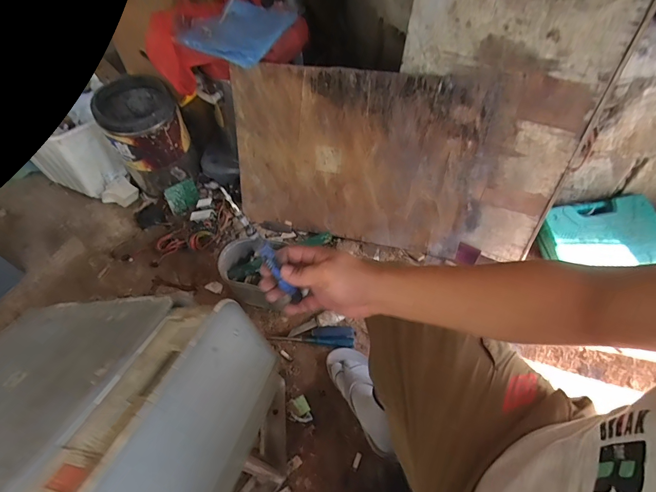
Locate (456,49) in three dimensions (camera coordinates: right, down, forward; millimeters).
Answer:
(321, -492, 887)

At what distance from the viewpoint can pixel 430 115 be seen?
92.9 centimetres

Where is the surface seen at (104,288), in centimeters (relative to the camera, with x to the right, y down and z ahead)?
(-68.8, 13.2, 109.2)

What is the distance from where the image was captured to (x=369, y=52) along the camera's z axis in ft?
4.008

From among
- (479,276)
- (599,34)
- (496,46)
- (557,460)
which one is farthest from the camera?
(496,46)

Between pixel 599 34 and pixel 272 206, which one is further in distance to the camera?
pixel 272 206

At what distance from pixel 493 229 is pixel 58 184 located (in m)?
1.584

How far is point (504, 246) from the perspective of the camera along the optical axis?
3.329 ft

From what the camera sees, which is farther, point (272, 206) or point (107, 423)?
point (272, 206)

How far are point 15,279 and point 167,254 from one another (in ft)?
1.544

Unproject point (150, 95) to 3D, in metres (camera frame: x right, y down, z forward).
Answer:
(-0.605, -0.515, 1.215)

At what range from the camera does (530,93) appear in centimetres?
83.1

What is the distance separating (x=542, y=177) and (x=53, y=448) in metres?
1.029

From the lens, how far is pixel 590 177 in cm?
107.0

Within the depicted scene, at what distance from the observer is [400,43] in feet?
3.478

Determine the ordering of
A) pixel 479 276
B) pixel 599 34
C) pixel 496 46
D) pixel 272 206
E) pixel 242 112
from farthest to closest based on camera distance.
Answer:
1. pixel 272 206
2. pixel 242 112
3. pixel 496 46
4. pixel 599 34
5. pixel 479 276

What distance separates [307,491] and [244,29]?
1.237m

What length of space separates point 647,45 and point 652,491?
980 mm

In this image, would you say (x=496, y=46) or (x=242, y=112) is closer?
(x=496, y=46)

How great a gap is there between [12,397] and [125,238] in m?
0.977

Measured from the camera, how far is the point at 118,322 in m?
0.419

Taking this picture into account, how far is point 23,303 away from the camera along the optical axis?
107.6 centimetres

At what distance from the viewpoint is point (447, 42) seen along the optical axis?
0.895m
